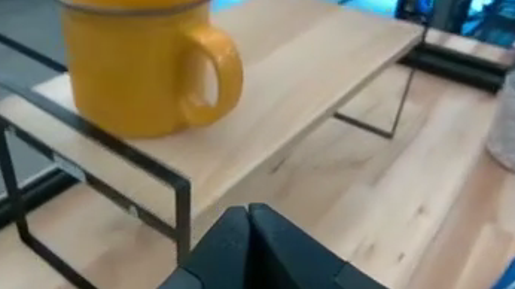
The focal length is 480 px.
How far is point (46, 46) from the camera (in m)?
2.718
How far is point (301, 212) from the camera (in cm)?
49.9
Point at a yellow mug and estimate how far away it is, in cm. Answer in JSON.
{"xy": [140, 35], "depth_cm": 28.6}
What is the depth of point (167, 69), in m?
0.308
